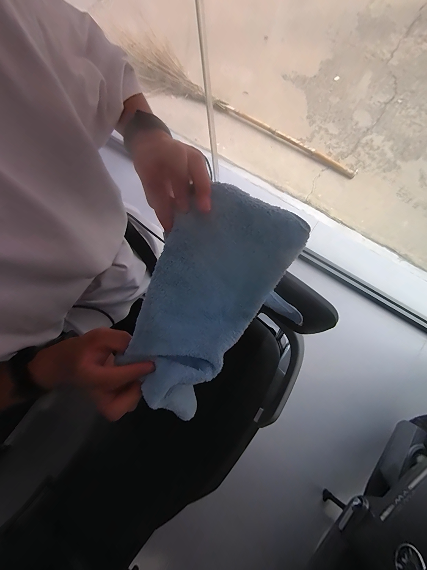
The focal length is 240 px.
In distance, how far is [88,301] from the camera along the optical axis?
1.448ft

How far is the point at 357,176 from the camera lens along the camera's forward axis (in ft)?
5.106

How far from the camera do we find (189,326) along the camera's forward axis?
231 mm

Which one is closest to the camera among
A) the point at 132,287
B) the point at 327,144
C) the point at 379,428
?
the point at 132,287

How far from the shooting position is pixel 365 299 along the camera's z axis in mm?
1306

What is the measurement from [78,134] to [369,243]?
1.586 meters

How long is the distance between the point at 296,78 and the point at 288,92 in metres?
0.116

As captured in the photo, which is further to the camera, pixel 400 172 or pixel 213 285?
pixel 400 172

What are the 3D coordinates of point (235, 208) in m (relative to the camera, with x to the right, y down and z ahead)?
(0.020, -0.068, 0.214)

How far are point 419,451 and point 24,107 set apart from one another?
1.398 m

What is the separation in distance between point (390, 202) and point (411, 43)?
1.231 m

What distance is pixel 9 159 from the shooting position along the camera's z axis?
0.668ft

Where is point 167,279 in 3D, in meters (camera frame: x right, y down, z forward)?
(-0.042, -0.005, 0.221)

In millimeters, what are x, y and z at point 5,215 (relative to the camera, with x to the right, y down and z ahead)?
(-185, -62, 215)

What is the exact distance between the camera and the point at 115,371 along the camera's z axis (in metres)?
0.242

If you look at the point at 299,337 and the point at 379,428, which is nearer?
the point at 299,337

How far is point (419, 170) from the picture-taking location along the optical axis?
58.51 inches

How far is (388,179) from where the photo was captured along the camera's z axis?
1.537m

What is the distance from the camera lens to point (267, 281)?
248mm

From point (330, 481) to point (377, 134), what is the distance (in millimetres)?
2053

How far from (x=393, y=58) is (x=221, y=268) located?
246.6 cm

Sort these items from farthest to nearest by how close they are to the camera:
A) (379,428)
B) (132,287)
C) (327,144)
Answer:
(327,144)
(379,428)
(132,287)
